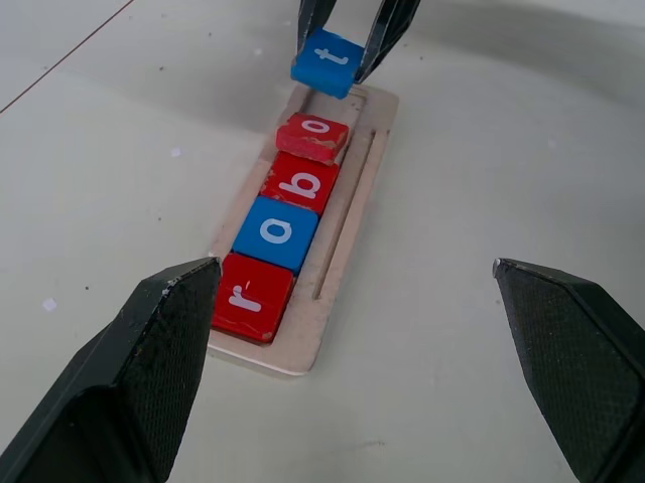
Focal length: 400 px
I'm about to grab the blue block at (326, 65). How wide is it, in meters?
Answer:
0.029 m
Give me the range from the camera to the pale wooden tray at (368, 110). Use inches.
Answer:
8.9 in
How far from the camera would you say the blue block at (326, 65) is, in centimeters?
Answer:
19.7 cm
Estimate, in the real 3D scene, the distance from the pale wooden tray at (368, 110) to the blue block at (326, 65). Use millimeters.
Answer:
40 mm
